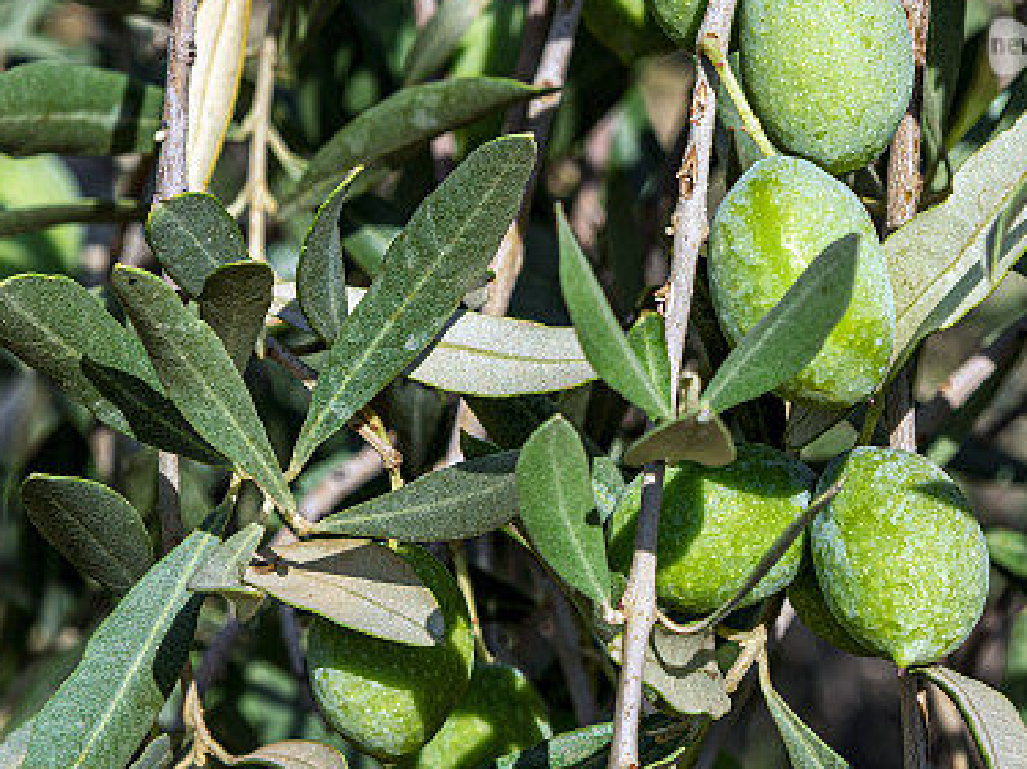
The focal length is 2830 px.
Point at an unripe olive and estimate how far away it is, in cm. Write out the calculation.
Location: (781, 258)
Endpoints: (749, 168), (864, 398)
Size in the image = √((864 - 749)² + (398 - 168)²) = 257 px
Actual size ≈ 2.4 cm
Distance = focal length · actual size / size in the image = 2830 · 2.4 / 257 = 26.4 cm
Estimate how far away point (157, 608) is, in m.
0.282
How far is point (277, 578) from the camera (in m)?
0.284
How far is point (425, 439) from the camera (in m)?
0.323
